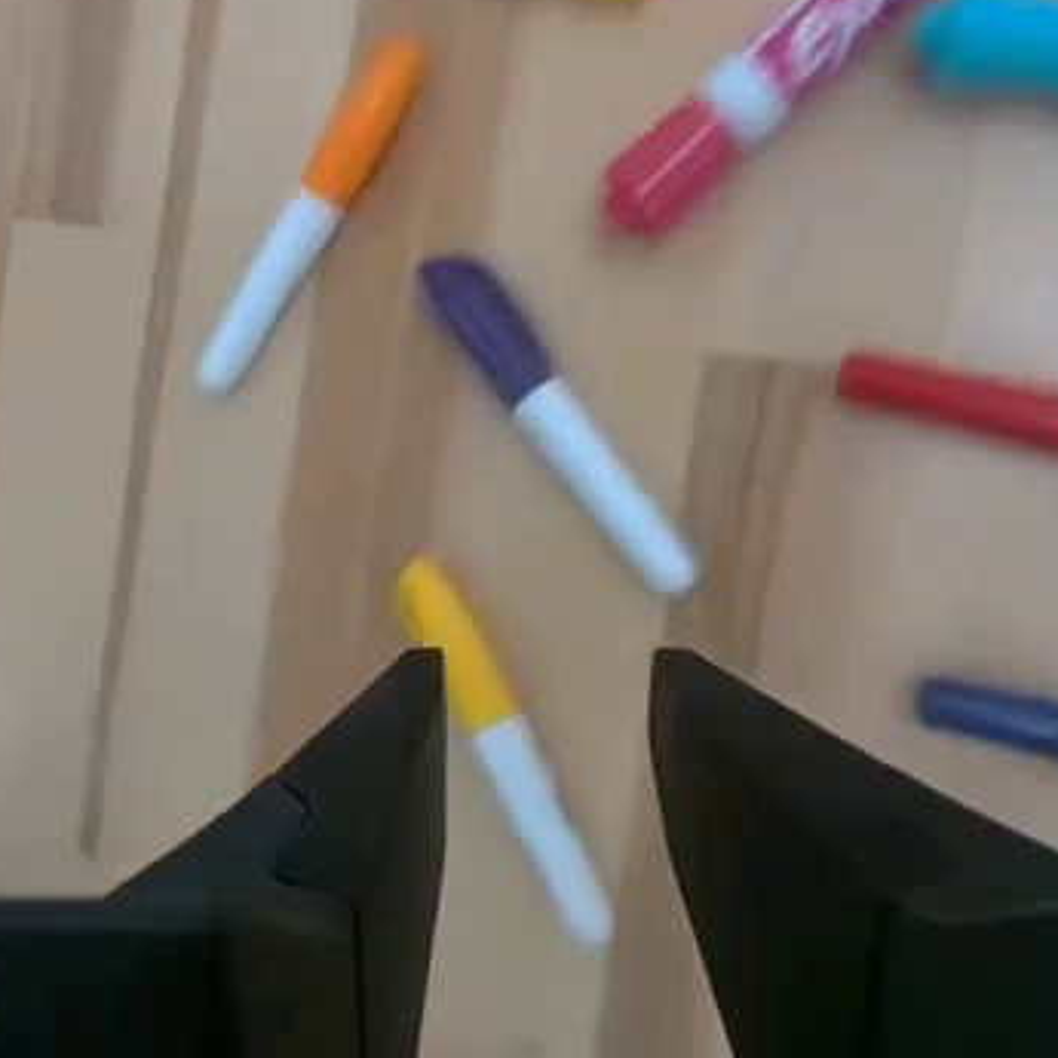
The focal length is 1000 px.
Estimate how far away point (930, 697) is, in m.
0.18
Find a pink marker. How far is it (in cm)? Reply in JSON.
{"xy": [676, 164], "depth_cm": 18.8}
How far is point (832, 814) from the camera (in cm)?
6.8
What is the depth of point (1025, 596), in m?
0.18
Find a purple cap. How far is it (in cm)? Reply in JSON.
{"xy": [479, 311], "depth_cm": 20.7}
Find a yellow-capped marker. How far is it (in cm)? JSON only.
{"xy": [437, 614], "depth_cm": 21.0}
